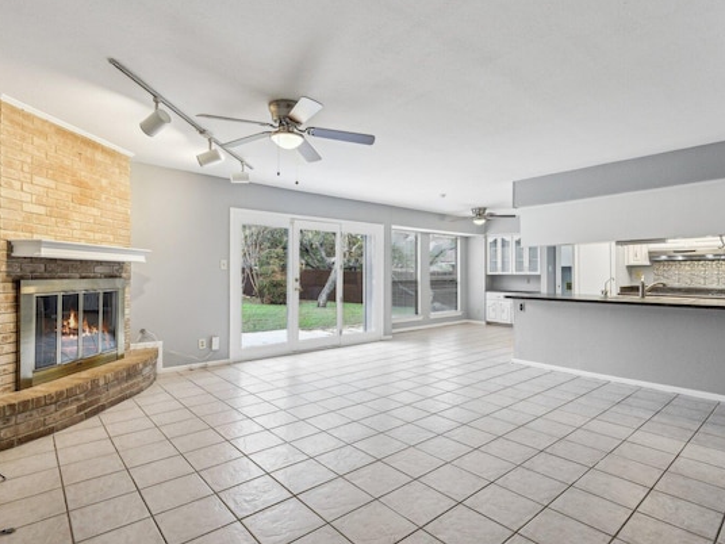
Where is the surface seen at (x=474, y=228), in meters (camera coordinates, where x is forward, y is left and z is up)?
(9.24, -2.56, 1.01)

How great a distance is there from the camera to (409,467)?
8.49 feet

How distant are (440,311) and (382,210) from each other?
3073mm

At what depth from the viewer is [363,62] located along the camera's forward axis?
245 centimetres

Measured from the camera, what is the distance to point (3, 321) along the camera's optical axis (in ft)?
10.2

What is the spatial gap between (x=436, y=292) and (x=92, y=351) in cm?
671

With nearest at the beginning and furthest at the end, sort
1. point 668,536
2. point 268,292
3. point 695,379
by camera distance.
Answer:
1. point 668,536
2. point 695,379
3. point 268,292

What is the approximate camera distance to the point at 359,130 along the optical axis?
358 centimetres

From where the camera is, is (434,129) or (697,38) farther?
(434,129)

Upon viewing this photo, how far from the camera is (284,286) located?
6037mm

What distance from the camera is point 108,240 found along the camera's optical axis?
4.31m

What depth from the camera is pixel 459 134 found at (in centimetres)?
365

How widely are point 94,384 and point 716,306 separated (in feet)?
18.6

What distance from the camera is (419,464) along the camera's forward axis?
2620mm

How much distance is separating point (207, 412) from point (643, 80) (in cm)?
419

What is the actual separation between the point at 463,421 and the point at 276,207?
395cm

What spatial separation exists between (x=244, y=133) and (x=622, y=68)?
2.99 meters

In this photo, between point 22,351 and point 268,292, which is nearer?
point 22,351

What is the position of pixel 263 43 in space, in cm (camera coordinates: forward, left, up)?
(226, 55, 127)

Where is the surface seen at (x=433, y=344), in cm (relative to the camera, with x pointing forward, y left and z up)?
(688, -121, -123)

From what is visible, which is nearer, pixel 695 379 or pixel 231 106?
pixel 231 106

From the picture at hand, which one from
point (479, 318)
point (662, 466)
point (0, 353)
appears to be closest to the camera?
point (662, 466)

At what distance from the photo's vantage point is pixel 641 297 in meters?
4.85
